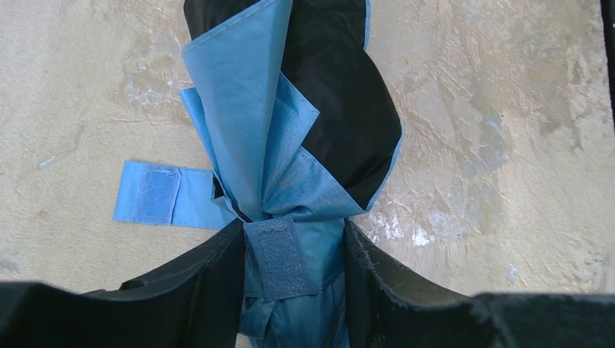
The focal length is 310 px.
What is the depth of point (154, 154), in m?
0.164
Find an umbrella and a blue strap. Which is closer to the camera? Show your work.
Umbrella: at (289, 103), depth ≈ 10.2 cm
Blue strap: at (165, 191), depth ≈ 16.1 cm
Compare the depths: 10.2 < 16.1
Closer to the camera: umbrella
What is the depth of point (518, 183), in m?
0.179
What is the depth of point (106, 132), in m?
0.164
